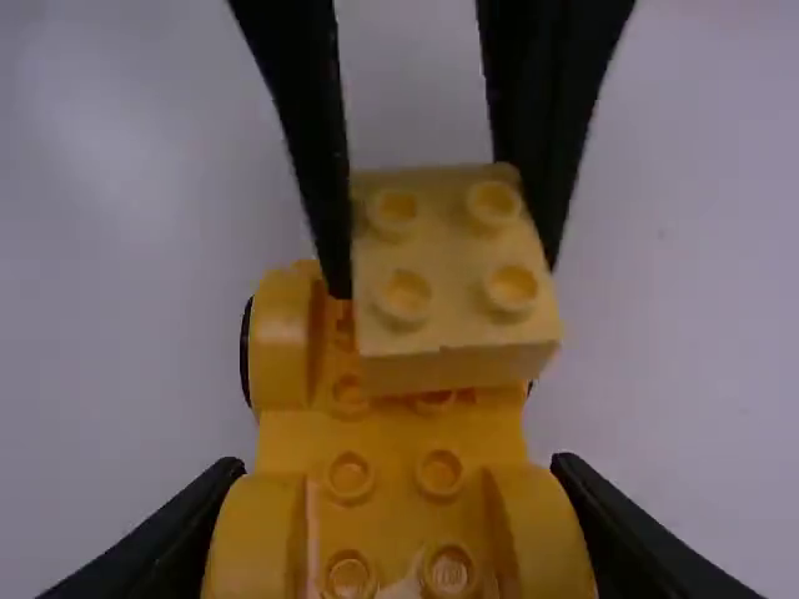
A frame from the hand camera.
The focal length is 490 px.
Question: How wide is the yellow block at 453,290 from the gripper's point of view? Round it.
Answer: 0.03 m

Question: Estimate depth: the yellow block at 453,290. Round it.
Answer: 0.08 m

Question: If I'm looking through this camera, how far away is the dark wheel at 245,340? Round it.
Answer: 0.09 m

